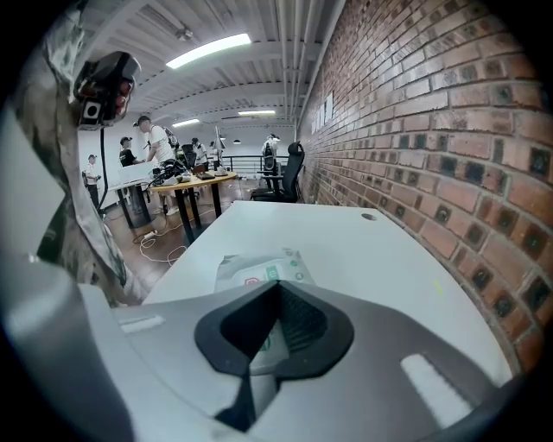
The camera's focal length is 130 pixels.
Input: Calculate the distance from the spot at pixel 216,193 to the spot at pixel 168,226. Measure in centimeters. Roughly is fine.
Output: I'd say 111 centimeters.
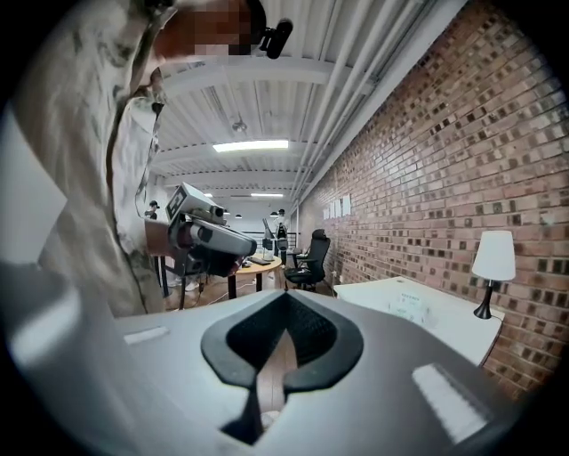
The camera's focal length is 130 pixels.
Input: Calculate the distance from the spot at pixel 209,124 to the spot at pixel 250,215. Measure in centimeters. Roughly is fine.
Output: I'd say 341 centimeters.
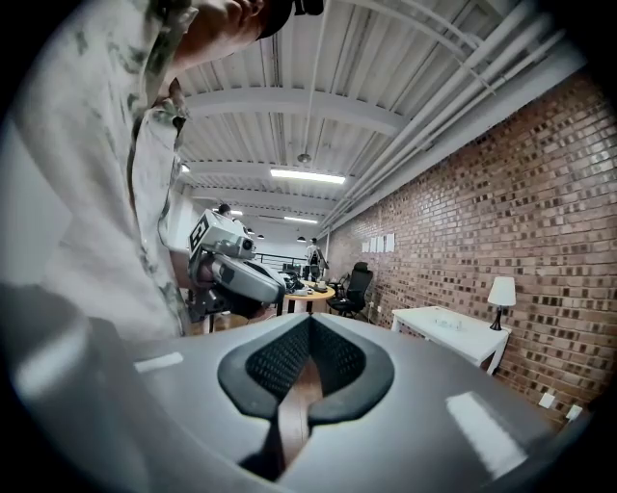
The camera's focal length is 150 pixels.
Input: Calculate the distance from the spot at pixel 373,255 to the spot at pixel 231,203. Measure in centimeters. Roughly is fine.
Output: I'd say 493 centimeters.
